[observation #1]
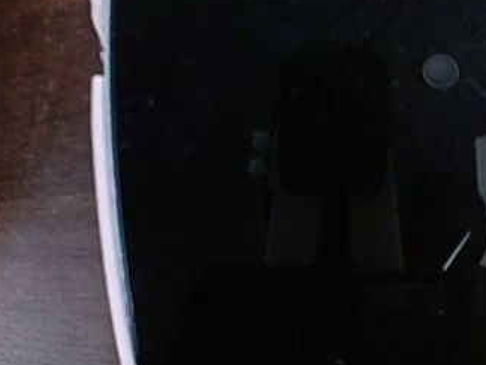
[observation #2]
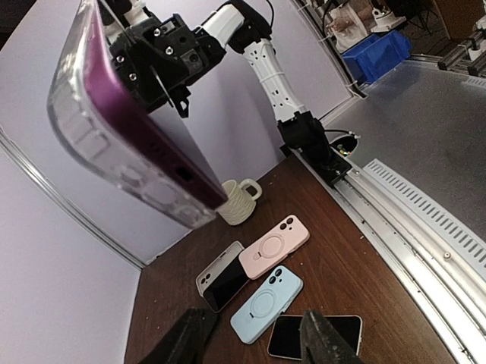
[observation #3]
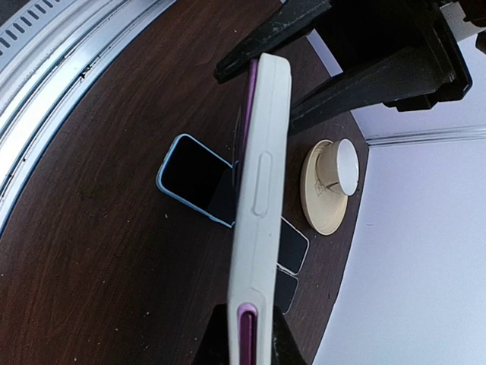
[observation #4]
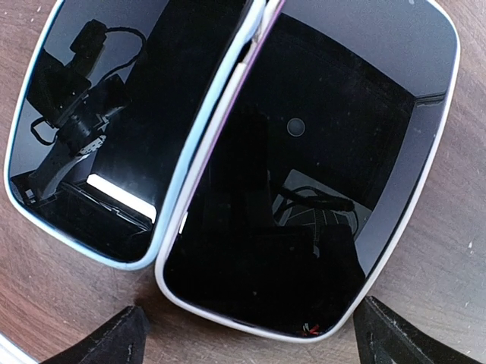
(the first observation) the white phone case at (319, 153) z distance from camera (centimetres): 7.9
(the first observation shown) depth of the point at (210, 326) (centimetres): 8.6
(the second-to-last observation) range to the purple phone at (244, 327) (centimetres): 5.6
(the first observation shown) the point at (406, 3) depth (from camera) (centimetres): 7.4
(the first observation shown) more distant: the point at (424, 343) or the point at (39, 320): point at (39, 320)
